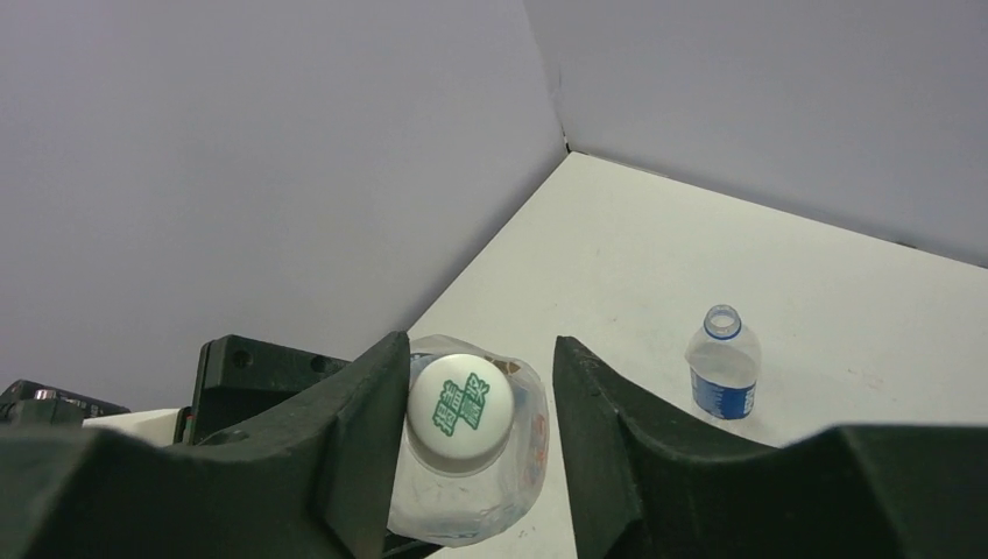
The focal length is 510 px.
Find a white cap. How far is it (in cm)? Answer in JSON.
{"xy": [461, 398], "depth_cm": 13.7}
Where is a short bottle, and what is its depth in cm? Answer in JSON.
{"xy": [725, 349], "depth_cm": 45.1}
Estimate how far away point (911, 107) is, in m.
0.53
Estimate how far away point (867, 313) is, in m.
0.62
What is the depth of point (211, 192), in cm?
57.0
